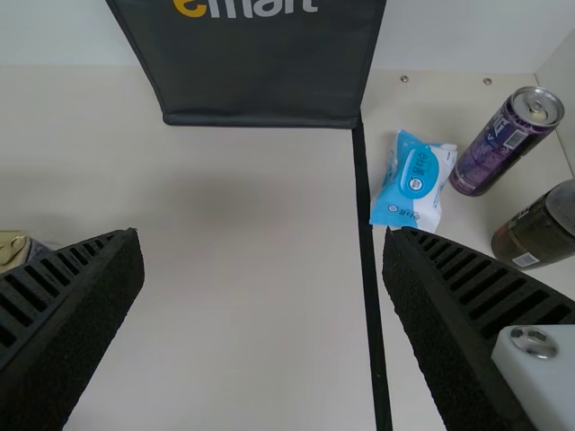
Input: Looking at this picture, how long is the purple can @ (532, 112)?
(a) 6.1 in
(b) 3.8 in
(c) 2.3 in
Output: a
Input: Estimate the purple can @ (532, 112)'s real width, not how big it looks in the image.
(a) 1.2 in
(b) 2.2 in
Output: b
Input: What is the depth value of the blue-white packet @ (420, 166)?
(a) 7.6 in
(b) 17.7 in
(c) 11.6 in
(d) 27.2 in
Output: b
